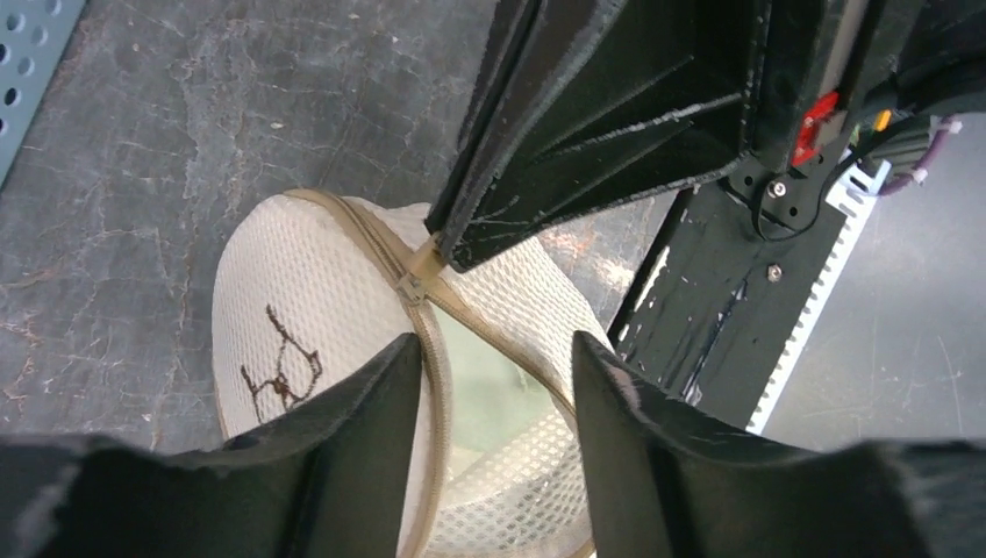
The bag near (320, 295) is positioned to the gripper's left.
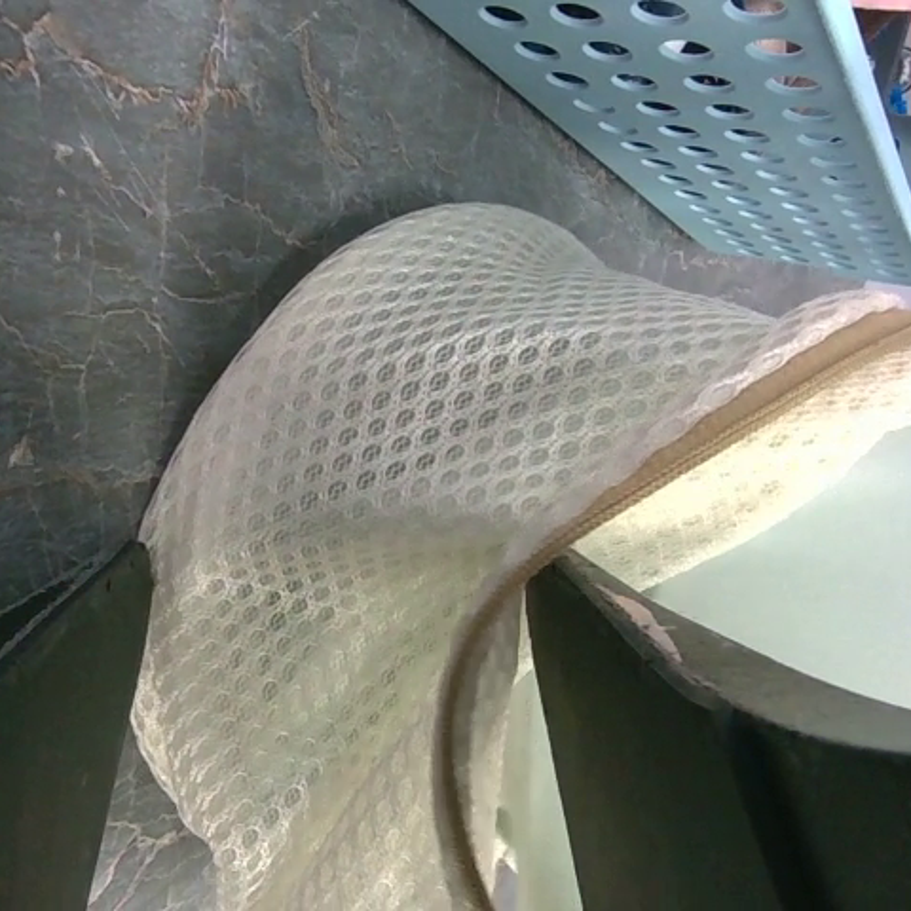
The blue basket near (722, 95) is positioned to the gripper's right.
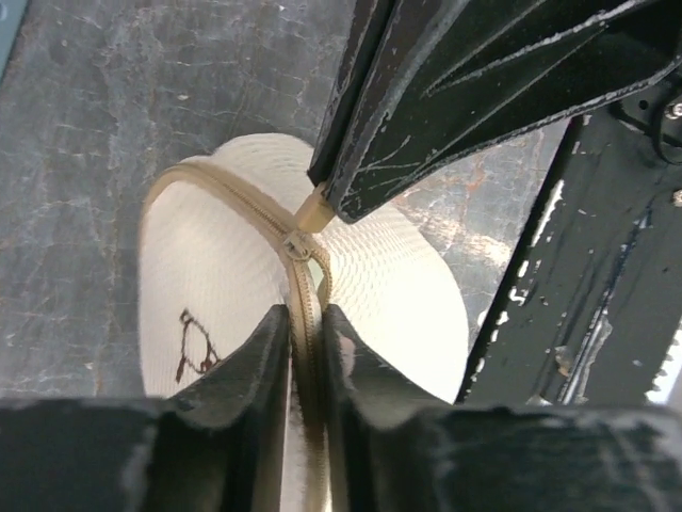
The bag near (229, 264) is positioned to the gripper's left.
